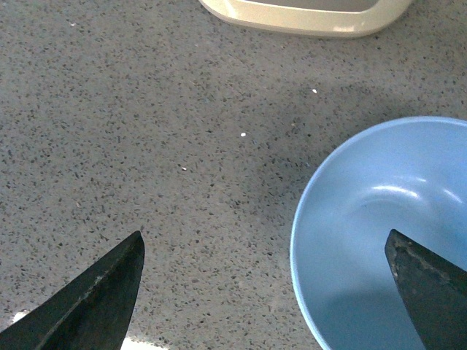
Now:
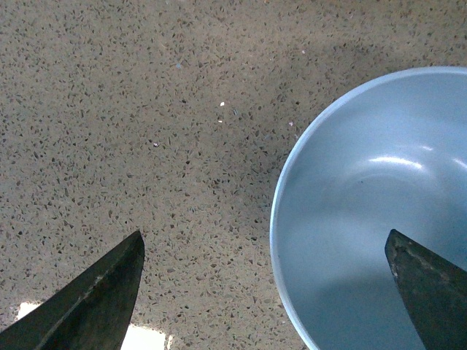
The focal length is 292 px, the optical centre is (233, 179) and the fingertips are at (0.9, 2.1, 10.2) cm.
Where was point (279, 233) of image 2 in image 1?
[298, 245]
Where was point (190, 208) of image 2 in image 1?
[213, 226]
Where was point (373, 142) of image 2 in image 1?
[376, 172]
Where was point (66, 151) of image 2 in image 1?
[103, 172]
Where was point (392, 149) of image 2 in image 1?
[391, 178]
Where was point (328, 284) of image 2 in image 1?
[337, 293]
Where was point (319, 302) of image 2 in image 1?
[329, 309]
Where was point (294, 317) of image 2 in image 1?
[308, 318]
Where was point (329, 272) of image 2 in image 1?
[337, 283]
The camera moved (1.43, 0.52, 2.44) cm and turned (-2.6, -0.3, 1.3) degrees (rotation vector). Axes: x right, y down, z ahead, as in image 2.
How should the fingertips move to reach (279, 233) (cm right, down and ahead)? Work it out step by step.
In image 1: (298, 245)
Lens distortion: small
Corrected for the turn = (298, 245) rotated by (2.6, 0.3, -1.3) degrees = (300, 230)
Shift in x = 300 − 279 = 21 px
Pixels from centre = 300 − 233 = 67 px
Depth = (focal length × move right − pixels from centre × move ahead) / shift = (292 × 1.43 − 67 × 2.44) / 21 = (417.56 − 163.48) / 21 = 254.08 / 21 = 12.1 cm
Right of the camera = (x − centre x) × depth / focal length = (279 − 233) × 12.1 / 292 = 1.9 cm
Down from the camera = (y − centre y) × depth / focal length = (233 − 179) × 12.1 / 292 = 2.2 cm
Offset = (right, down, depth) − fingertips = (1.9, 2.2, 12.1) − (0.9, 2.1, 10.2) = (1.0, 0.1, 1.9) cm
Would closing now pinch that exact spot? no
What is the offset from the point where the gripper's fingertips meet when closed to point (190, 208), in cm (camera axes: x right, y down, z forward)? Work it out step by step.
In image 1: (213, 226)
Lens distortion: small
Corrected for the turn = (213, 226) rotated by (2.6, 0.3, -1.3) degrees = (216, 213)
Shift in x = 216 − 190 = 26 px
Pixels from centre = 216 − 233 = -17 px
Depth = (focal length × move right − pixels from centre × move ahead) / shift = (292 × 1.43 − (-17) × 2.44) / 26 = (417.56 − (-41.48)) / 26 = 459.04 / 26 = 17.7 cm
Right of the camera = (x − centre x) × depth / focal length = (190 − 233) × 17.7 / 292 = -2.6 cm
Down from the camera = (y − centre y) × depth / focal length = (208 − 179) × 17.7 / 292 = 1.8 cm
Offset = (right, down, depth) − fingertips = (-2.6, 1.8, 17.7) − (0.9, 2.1, 10.2) = (-3.5, -0.3, 7.5) cm
Would closing now pinch that exact spot? no
